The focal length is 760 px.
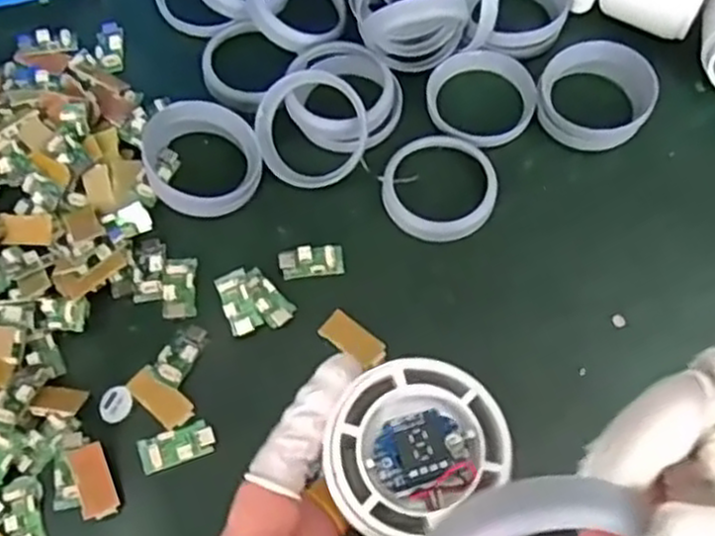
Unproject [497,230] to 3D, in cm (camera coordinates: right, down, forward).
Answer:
(7.3, -1.9, 39.3)

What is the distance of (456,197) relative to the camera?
0.397 meters

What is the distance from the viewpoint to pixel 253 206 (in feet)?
1.315

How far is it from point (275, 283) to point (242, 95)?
0.367 ft

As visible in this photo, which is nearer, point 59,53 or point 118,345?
point 118,345

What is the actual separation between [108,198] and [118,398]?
0.108 m

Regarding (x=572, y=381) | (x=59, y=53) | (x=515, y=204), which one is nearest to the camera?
(x=572, y=381)

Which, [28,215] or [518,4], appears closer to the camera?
[28,215]

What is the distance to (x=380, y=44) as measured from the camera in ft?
1.383

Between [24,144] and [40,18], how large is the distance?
94mm

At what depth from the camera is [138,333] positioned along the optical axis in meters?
0.366

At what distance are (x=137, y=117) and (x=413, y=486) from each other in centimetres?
27.3

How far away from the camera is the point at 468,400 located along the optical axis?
0.785 feet

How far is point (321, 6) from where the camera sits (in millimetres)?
463

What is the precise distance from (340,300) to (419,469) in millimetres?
158

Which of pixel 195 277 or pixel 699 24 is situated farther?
pixel 699 24

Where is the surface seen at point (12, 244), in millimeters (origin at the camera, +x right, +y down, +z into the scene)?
(-178, -12, 393)

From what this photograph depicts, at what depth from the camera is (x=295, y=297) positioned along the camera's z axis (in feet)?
1.244

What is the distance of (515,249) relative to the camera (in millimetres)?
389

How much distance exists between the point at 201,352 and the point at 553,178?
205 mm

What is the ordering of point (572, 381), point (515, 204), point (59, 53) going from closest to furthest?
point (572, 381) < point (515, 204) < point (59, 53)

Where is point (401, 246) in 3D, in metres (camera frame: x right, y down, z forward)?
(0.022, -0.011, 0.392)

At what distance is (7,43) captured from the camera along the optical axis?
0.453 metres
